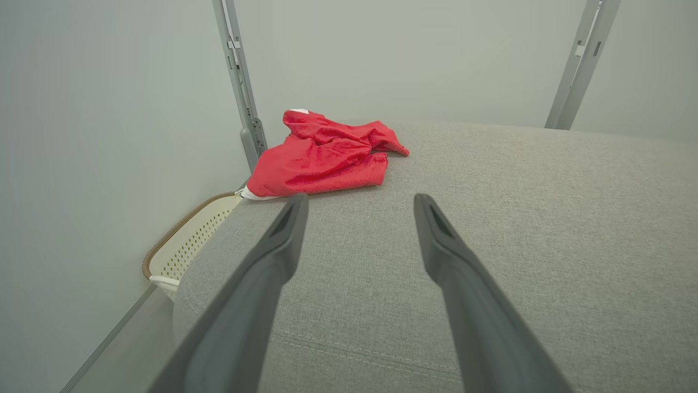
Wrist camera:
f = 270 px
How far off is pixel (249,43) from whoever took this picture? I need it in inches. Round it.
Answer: 34 in
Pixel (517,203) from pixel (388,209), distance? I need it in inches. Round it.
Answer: 6 in
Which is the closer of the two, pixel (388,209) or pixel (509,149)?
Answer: pixel (388,209)
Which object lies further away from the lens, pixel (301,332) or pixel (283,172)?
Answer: pixel (283,172)
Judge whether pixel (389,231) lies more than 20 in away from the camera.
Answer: no
